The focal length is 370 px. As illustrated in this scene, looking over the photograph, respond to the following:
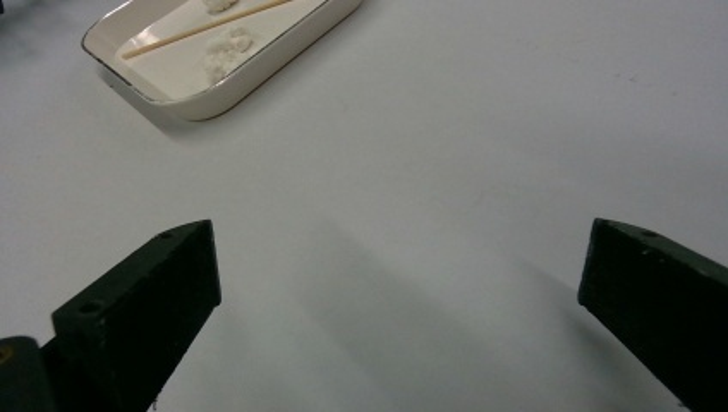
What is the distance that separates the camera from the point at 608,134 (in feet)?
0.433

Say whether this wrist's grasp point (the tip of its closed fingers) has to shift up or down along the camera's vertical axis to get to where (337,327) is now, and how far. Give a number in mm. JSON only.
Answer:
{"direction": "down", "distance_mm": 31}

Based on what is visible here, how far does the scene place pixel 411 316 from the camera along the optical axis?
4.37 inches

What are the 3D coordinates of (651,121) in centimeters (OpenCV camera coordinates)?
(10.2, -3.0, 13.1)

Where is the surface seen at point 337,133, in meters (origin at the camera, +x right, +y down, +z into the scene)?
(-0.011, -0.032, 0.163)

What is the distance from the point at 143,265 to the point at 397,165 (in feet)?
0.322

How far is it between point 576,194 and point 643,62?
7.3 centimetres

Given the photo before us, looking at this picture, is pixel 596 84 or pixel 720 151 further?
pixel 596 84

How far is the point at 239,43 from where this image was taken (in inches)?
8.21

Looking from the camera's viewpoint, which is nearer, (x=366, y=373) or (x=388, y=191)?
(x=366, y=373)

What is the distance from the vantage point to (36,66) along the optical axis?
0.902ft

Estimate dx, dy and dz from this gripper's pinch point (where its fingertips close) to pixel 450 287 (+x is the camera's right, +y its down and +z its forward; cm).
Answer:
(1.8, 1.8, 0.1)

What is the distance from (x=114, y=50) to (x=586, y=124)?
28.7cm

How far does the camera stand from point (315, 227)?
0.137 meters

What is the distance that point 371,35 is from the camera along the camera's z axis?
20.0cm

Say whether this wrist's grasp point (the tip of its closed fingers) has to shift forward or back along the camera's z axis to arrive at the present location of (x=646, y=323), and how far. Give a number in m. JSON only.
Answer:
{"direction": "back", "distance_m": 0.044}

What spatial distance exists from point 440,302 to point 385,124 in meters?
0.081

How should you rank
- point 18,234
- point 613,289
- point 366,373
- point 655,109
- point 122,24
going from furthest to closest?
point 122,24, point 18,234, point 655,109, point 366,373, point 613,289

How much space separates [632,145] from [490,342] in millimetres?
86

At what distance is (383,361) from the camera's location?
106 millimetres

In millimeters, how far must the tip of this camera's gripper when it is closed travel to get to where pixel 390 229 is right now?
18

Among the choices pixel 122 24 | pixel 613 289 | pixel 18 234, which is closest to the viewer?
pixel 613 289

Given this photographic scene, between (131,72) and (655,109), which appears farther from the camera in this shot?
(131,72)

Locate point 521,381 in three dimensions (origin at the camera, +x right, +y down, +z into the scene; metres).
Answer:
(0.041, 0.045, 0.095)

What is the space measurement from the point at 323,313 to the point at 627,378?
82 millimetres

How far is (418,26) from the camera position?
19.5cm

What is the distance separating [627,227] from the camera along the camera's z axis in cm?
7.5
